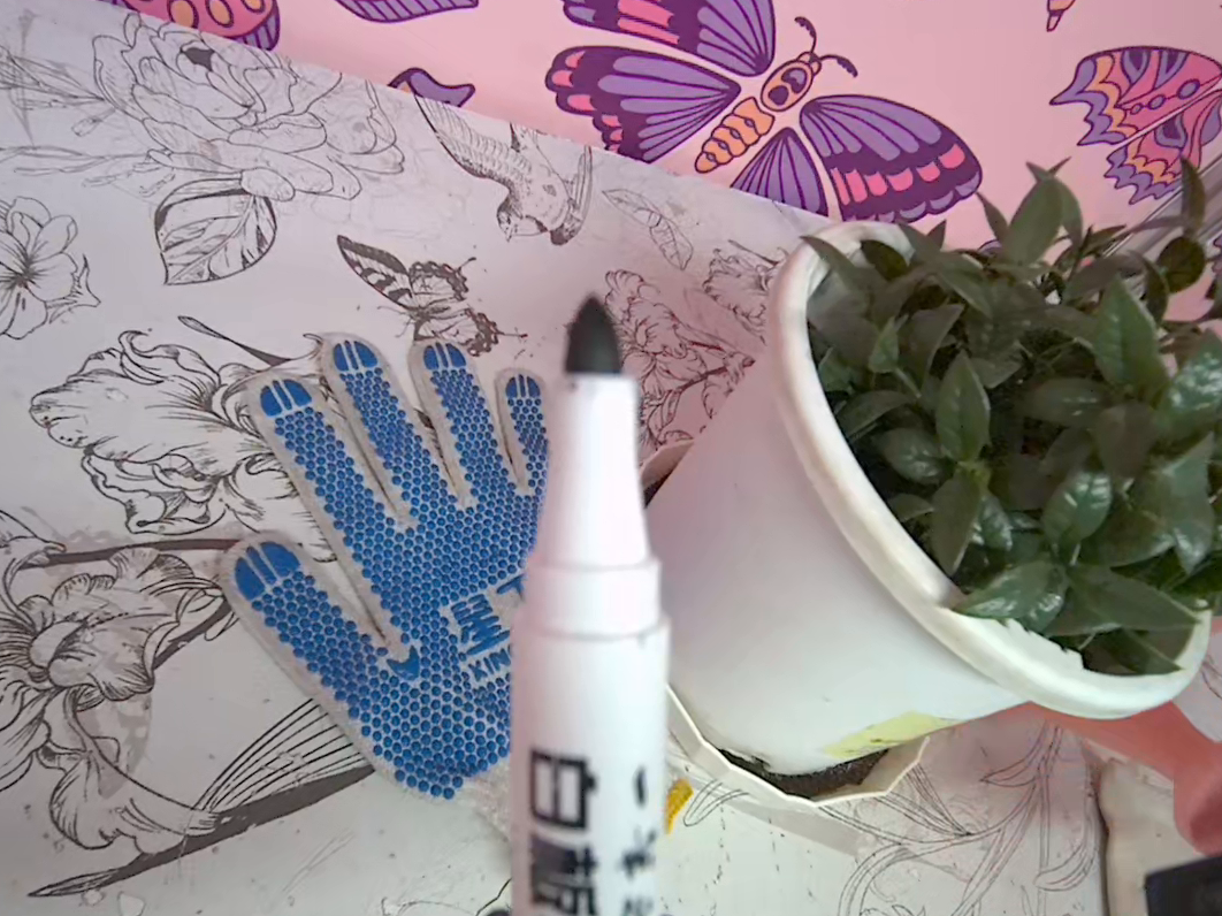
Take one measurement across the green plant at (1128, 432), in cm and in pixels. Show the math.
Real size ≈ 12.0 cm
Edges: (1049, 171), (1190, 633)
Apparent size = √((1190 − 1049)² + (633 − 171)²) = 483 px
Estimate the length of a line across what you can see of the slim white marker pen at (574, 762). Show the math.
Real size ≈ 1.2 cm
Edges: (511, 761), (664, 764)
Apparent size = √((664 − 511)² + (764 − 761)²) = 153 px
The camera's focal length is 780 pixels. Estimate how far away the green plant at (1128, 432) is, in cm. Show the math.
Distance from the camera = focal length × real size ÷ apparent size = 780 × 12.0 ÷ 483 = 19.4 cm
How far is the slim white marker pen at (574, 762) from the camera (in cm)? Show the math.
Distance from the camera = focal length × real size ÷ apparent size = 780 × 1.2 ÷ 153 = 6.1 cm
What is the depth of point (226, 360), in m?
0.305
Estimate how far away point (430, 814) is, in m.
0.256
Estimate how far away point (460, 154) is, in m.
0.428
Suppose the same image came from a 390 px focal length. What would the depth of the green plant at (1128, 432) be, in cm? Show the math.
Distance from the camera = focal length × real size ÷ apparent size = 390 × 12.0 ÷ 483 = 9.7 cm
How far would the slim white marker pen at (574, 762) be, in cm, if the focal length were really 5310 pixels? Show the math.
Distance from the camera = focal length × real size ÷ apparent size = 5310 × 1.2 ÷ 153 = 41.6 cm
